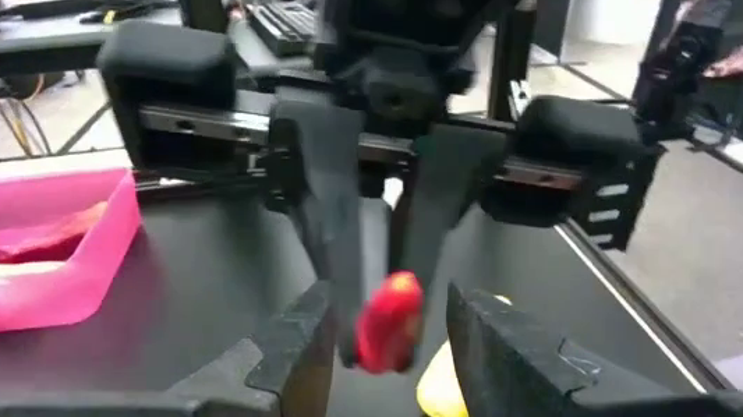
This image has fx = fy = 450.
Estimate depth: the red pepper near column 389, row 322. Roughly 11.1 centimeters from the viewpoint.
